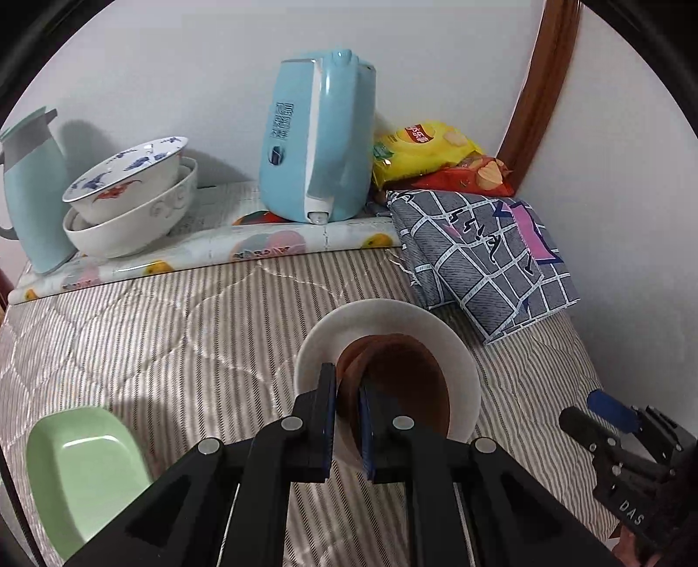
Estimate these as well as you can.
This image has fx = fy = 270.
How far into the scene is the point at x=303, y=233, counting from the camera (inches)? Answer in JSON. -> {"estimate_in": 10.6}
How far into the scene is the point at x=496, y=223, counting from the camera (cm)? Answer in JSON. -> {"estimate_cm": 29.0}
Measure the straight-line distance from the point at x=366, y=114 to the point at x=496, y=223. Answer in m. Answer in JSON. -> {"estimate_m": 0.205}
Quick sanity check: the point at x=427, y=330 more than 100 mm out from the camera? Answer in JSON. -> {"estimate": true}
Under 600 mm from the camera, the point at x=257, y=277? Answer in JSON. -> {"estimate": true}
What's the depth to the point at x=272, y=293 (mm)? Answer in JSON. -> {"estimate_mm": 253}
